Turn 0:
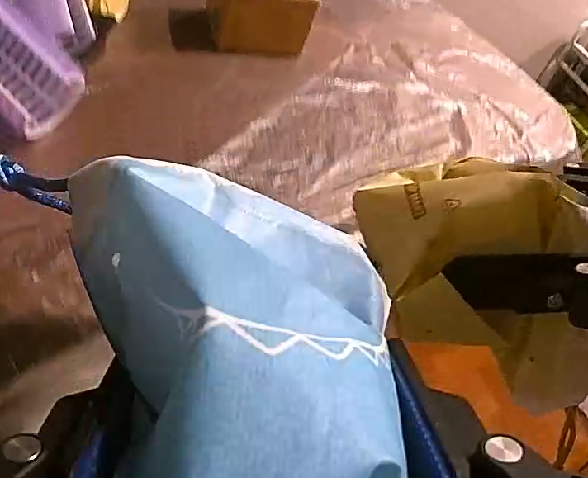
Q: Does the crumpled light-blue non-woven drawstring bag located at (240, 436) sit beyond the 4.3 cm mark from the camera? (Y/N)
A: Y
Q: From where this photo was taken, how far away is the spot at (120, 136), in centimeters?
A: 24.6 cm
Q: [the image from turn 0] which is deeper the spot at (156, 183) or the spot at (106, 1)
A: The spot at (106, 1)
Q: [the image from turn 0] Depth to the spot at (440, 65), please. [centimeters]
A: 40.5 cm
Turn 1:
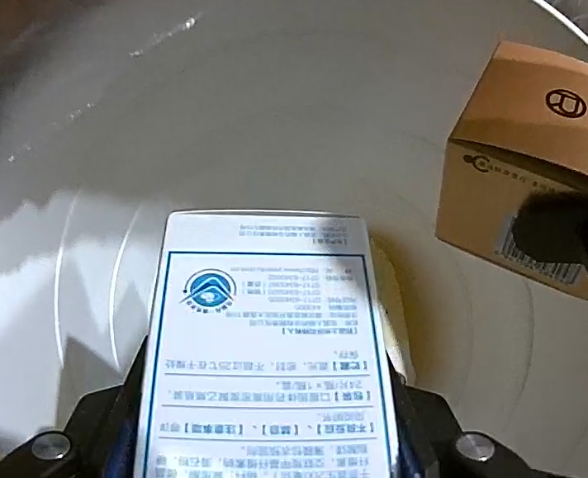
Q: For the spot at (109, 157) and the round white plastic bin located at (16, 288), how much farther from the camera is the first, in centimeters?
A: 3.4 cm
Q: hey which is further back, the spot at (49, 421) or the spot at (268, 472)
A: The spot at (49, 421)
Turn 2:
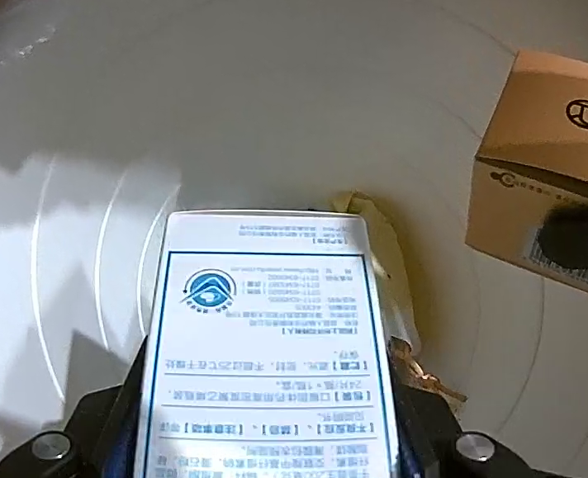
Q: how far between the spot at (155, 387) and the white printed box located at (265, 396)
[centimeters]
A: 1.9 cm
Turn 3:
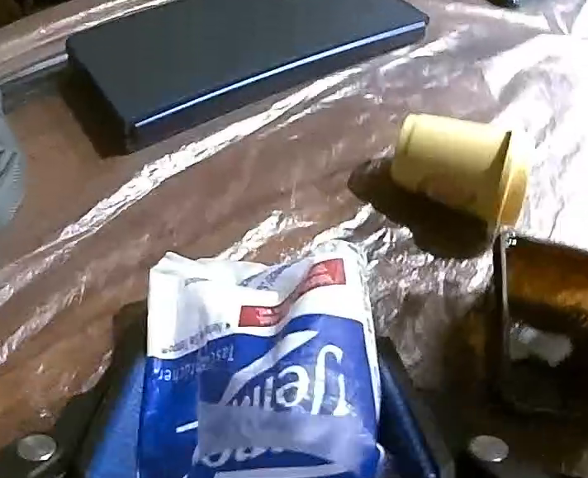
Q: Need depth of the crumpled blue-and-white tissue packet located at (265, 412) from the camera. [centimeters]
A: 8.7 cm
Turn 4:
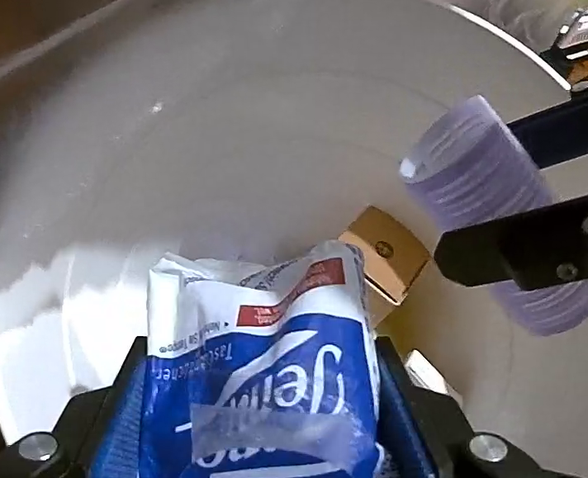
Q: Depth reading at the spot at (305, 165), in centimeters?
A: 27.1 cm
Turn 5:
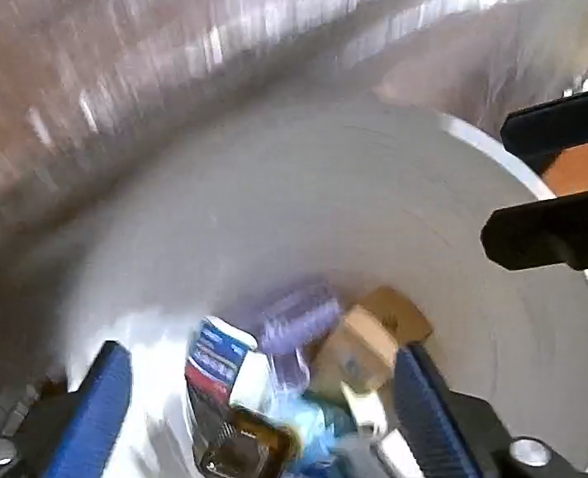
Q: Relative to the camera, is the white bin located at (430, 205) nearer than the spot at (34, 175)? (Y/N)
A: N
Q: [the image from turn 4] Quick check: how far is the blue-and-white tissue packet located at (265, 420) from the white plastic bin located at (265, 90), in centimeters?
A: 17.4 cm
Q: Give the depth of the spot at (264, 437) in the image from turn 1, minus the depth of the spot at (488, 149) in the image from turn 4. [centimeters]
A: -5.1 cm
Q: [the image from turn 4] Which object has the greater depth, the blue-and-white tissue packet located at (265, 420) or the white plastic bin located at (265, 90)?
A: The white plastic bin
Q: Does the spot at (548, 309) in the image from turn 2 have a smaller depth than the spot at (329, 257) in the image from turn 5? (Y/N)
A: Y
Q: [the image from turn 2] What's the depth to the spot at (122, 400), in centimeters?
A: 8.2 cm
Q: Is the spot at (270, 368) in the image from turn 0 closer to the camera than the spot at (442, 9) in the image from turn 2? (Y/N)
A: Y
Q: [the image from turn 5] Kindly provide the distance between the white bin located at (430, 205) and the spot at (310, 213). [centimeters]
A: 7.4 cm
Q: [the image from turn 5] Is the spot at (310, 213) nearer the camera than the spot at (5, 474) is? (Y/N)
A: N
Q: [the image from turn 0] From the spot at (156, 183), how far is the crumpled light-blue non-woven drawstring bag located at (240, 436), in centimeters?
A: 5.1 cm
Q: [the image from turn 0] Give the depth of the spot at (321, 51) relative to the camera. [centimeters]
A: 35.7 cm
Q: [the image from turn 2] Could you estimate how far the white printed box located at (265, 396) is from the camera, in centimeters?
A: 8.1 cm
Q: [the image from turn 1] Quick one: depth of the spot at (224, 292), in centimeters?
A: 9.4 cm
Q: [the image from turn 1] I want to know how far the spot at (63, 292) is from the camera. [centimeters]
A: 15.4 cm
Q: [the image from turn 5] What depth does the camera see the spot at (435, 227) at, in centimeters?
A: 31.3 cm
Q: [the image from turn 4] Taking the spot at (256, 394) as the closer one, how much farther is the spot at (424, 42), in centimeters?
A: 13.1 cm
